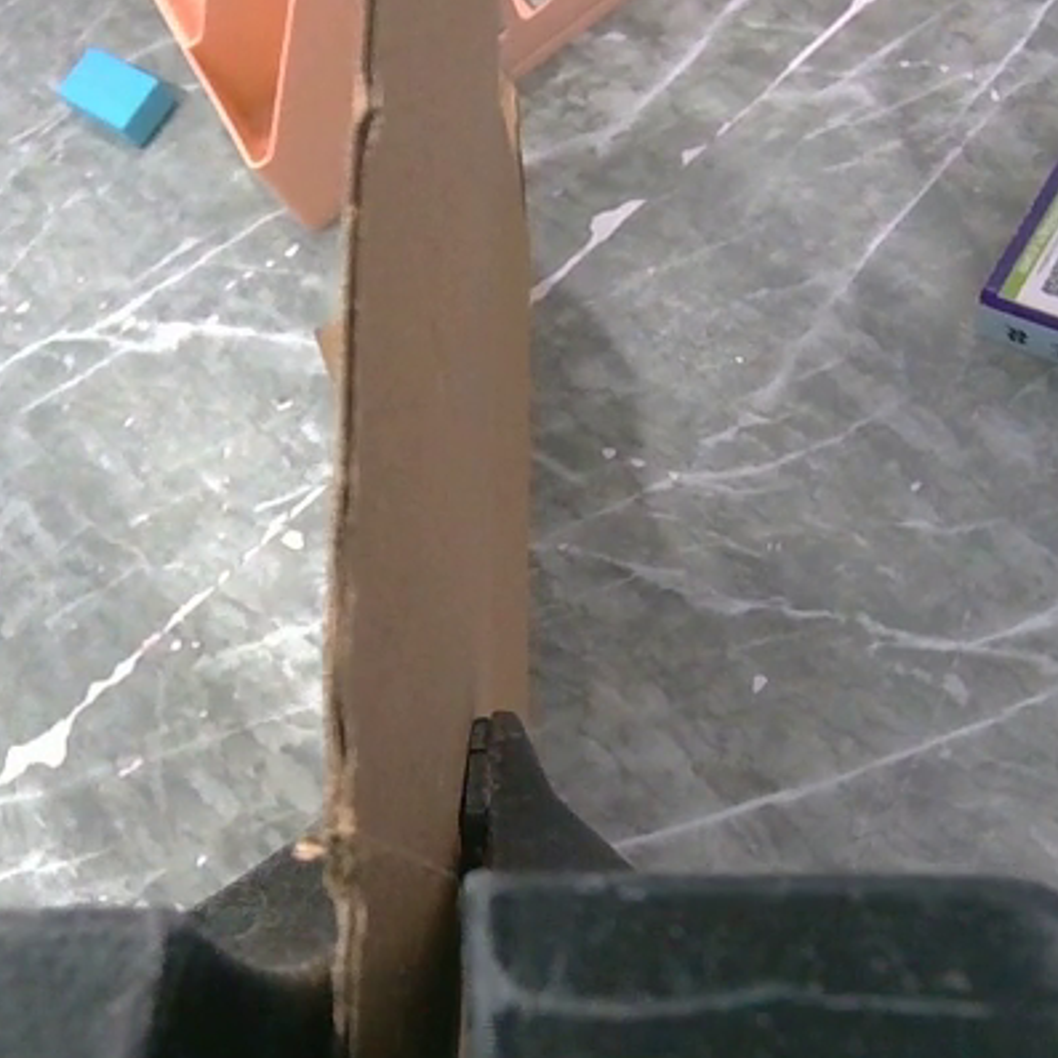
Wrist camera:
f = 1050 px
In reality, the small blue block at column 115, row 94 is 0.03 m wide.
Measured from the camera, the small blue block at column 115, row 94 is 0.48 m away.
